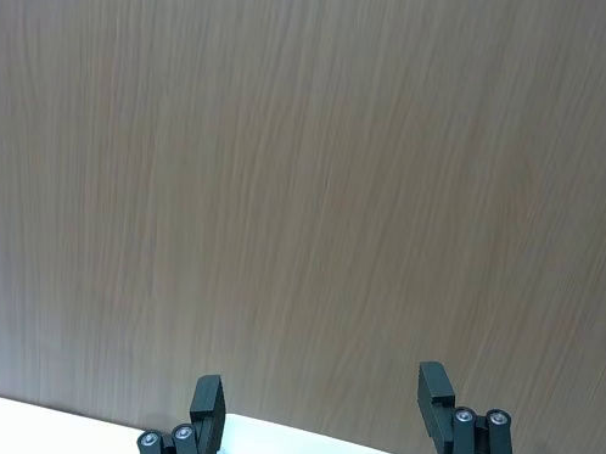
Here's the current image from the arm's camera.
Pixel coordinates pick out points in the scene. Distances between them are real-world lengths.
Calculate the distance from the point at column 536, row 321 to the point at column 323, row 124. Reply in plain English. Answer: They're about 23.4 cm apart.
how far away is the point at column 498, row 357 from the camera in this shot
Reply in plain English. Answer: It's 39.9 cm away.
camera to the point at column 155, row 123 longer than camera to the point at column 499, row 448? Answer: Yes
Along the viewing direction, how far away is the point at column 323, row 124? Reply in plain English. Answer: I'd say 36.1 cm.
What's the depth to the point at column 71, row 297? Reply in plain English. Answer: The point at column 71, row 297 sits about 43.4 cm away.
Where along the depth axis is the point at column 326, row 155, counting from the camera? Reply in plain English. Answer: It's roughly 36.7 cm from the lens.
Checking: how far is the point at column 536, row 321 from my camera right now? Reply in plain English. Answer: I'd say 38.5 cm.
